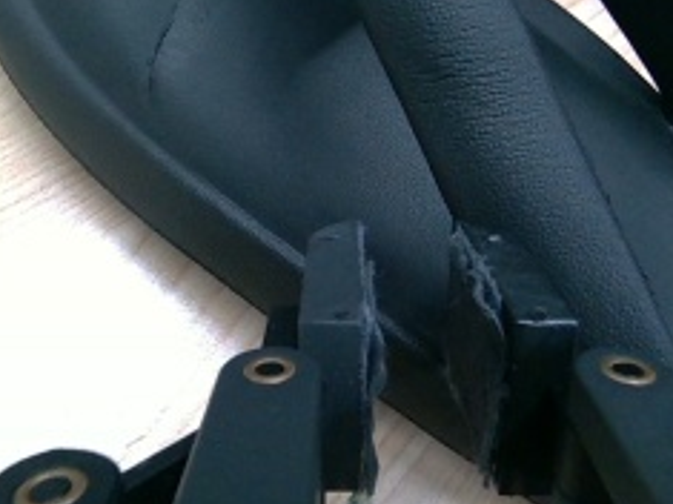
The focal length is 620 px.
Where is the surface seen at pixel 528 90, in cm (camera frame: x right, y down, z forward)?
(3.0, -2.6, 9.8)

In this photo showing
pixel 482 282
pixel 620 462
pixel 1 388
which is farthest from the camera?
pixel 1 388

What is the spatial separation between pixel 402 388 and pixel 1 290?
8.0cm

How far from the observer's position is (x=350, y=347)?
0.075 m

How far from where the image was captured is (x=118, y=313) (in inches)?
4.95

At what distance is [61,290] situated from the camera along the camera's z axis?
0.125 m

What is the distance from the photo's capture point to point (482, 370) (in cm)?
8.2

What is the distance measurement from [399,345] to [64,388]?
2.56 inches

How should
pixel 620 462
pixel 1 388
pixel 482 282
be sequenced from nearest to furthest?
pixel 620 462
pixel 482 282
pixel 1 388

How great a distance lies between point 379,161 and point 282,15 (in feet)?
0.142

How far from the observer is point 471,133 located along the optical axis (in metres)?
0.099

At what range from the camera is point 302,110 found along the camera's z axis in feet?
0.420

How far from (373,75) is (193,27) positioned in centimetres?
4.1

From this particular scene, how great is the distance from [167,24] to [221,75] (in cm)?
1.6

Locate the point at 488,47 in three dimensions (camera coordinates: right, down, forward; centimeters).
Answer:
(2.5, -3.3, 10.1)

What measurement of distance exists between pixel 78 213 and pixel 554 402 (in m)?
0.101

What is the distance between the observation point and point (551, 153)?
0.287 ft

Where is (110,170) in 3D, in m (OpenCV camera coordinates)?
(-0.046, -0.016, 0.126)

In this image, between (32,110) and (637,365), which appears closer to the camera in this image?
(637,365)

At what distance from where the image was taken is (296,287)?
104mm

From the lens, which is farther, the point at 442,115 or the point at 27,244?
the point at 27,244

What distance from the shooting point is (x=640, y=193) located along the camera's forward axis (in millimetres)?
144
